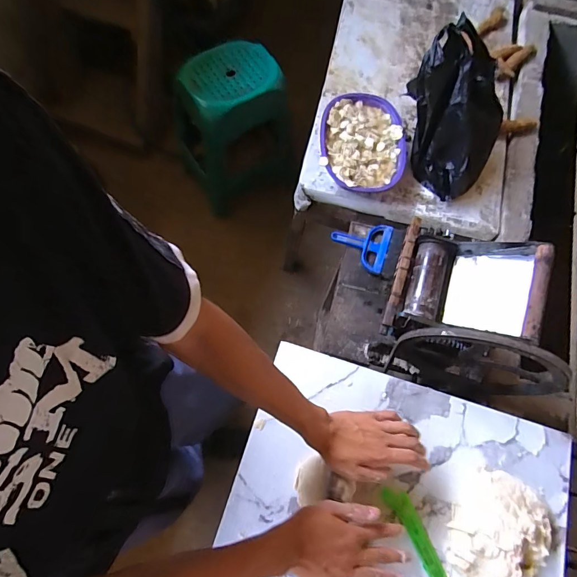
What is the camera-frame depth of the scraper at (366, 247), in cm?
97.4
